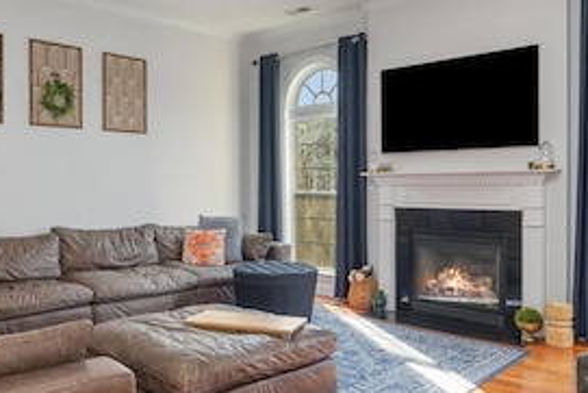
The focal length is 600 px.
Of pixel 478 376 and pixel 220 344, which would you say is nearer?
pixel 220 344

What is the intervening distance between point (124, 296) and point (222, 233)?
1.26 metres

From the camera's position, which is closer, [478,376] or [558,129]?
[478,376]

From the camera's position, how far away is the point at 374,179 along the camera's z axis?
18.6 ft

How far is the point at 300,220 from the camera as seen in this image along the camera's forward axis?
6685 mm

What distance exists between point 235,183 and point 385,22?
2.45 m

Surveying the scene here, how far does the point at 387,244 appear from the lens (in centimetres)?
556

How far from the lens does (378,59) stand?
5.60 m

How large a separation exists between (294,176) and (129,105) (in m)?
1.99

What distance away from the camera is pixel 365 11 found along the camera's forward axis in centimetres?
578

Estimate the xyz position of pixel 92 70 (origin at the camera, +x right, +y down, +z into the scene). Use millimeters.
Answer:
(-1889, -1179, 5409)

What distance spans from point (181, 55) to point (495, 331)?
13.0 feet

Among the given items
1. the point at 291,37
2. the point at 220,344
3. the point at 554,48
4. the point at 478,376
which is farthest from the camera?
the point at 291,37

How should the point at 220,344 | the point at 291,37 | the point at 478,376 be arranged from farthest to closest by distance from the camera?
the point at 291,37
the point at 478,376
the point at 220,344

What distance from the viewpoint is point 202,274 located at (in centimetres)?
501

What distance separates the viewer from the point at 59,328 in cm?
197

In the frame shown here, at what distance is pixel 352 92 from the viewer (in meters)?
5.88

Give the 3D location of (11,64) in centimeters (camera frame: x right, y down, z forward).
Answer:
(-238, -112, 484)

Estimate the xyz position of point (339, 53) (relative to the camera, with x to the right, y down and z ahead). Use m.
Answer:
(0.44, -1.44, 5.97)

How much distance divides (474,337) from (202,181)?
10.2ft

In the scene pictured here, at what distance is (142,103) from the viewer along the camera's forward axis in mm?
5811

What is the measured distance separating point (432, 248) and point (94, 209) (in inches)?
121
